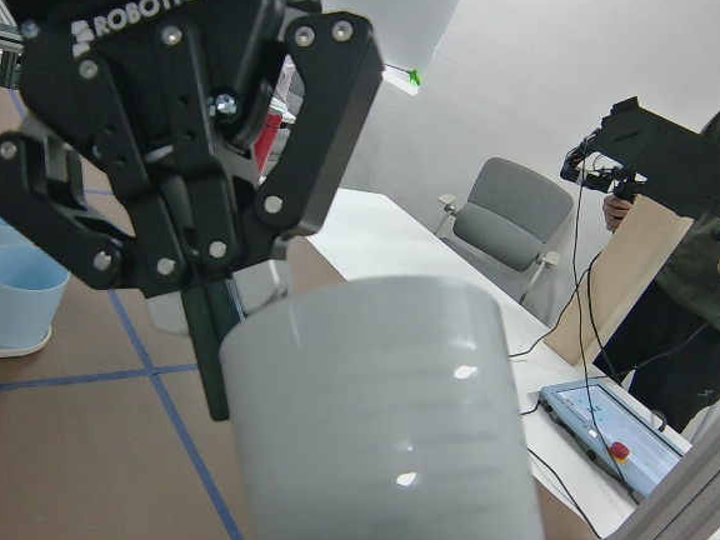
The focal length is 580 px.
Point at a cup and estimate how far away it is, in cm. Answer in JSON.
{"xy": [385, 439], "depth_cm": 12.7}
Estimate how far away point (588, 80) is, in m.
2.628
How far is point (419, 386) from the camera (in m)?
0.130
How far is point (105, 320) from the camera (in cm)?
64.8
